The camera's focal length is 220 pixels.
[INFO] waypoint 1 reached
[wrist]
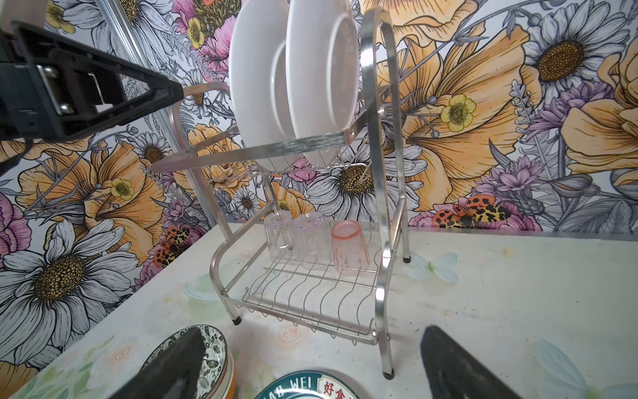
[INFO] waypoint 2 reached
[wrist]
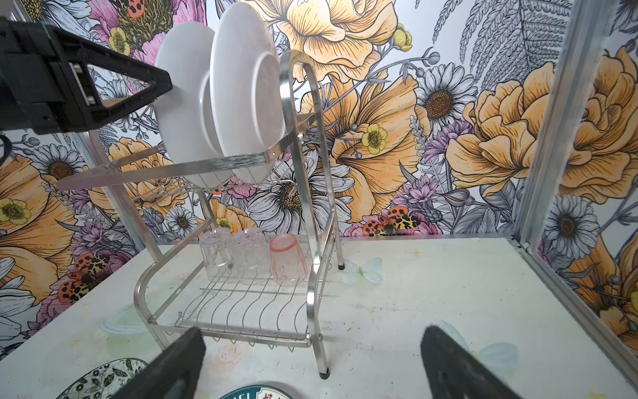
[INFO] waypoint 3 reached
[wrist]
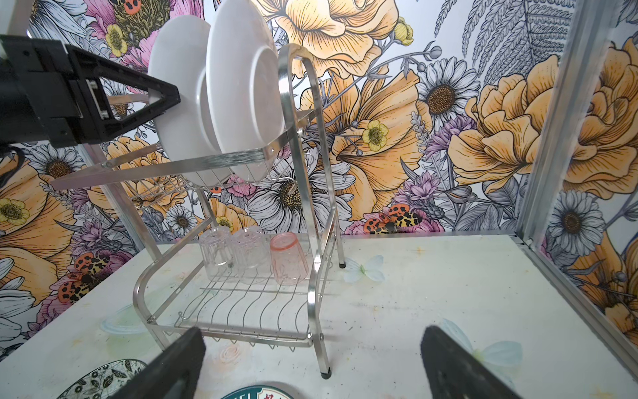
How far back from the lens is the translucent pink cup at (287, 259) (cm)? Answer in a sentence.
In this image, the depth of the translucent pink cup at (287, 259) is roughly 42.3cm.
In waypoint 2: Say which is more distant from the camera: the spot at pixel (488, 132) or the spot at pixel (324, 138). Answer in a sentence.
For the spot at pixel (488, 132) versus the spot at pixel (324, 138), the deeper object is the spot at pixel (488, 132).
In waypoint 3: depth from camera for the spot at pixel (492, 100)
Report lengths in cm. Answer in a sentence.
Relative to the camera, the spot at pixel (492, 100) sits at a depth of 45.3cm.
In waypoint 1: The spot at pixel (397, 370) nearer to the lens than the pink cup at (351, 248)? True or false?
True
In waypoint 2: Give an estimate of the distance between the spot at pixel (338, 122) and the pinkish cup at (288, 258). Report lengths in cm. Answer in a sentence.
The real-world distance between the spot at pixel (338, 122) and the pinkish cup at (288, 258) is approximately 32.4cm.
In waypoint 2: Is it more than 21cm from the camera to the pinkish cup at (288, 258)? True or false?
True
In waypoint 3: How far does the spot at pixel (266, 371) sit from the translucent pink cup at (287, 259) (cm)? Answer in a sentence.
A string stretched from the translucent pink cup at (287, 259) to the spot at pixel (266, 371) would measure 17.3cm.
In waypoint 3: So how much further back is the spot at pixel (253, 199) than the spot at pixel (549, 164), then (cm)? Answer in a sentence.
The difference in camera distance, the spot at pixel (253, 199) minus the spot at pixel (549, 164), is 22.8cm.
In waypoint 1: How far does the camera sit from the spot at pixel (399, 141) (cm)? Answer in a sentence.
Relative to the camera, the spot at pixel (399, 141) sits at a depth of 37.9cm.
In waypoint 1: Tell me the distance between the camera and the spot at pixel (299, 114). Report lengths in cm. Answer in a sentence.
Looking through the camera, the spot at pixel (299, 114) is about 21.6cm away.
